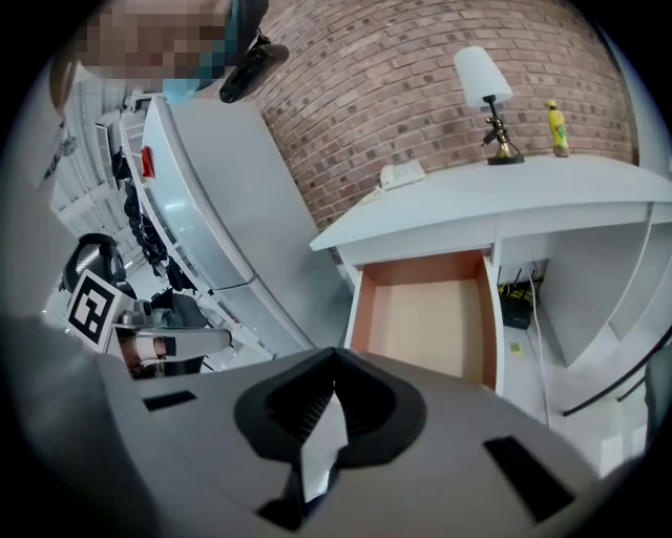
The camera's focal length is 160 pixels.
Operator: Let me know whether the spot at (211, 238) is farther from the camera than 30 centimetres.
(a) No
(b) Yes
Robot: (b)
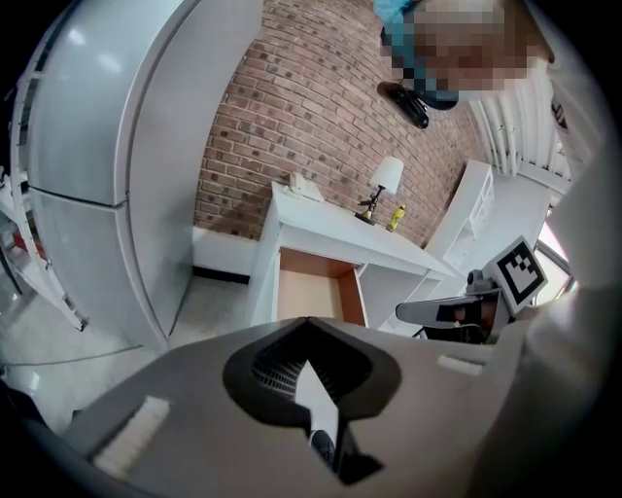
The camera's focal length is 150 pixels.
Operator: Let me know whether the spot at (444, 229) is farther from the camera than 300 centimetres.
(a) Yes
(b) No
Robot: (b)
